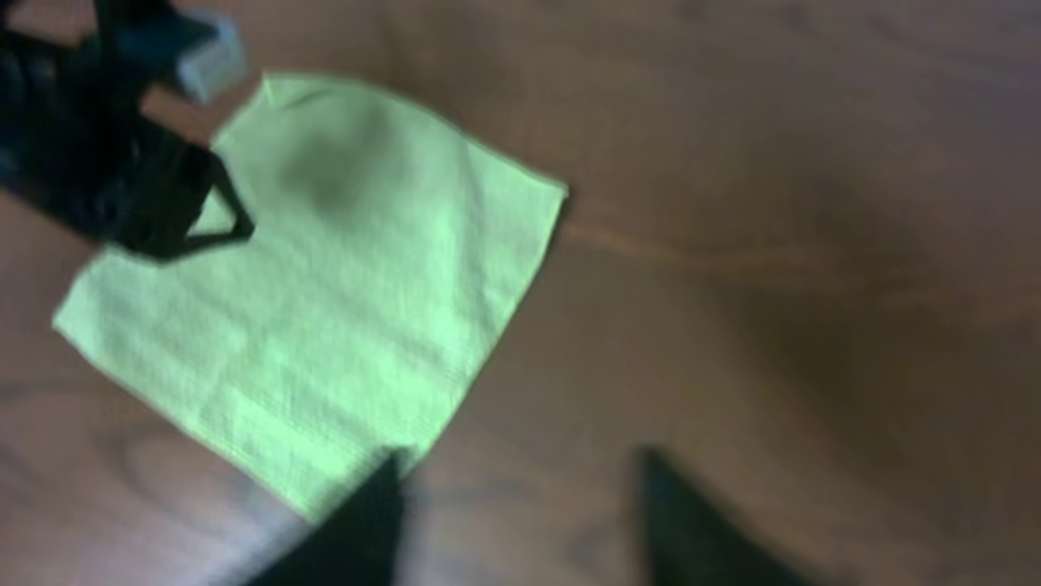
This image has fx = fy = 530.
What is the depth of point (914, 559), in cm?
33.6
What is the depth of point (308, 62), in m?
0.47
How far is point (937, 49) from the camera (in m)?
0.46
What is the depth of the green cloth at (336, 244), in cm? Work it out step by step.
Real span ≈ 30.8 cm
Opposite edges: (200, 439), (429, 113)
Span in the image = √((429 - 200)² + (439 - 113)²) = 398 px
Distance from the camera = focal length × real span / span in the image = 530 × 30.8 / 398 = 41.0 cm
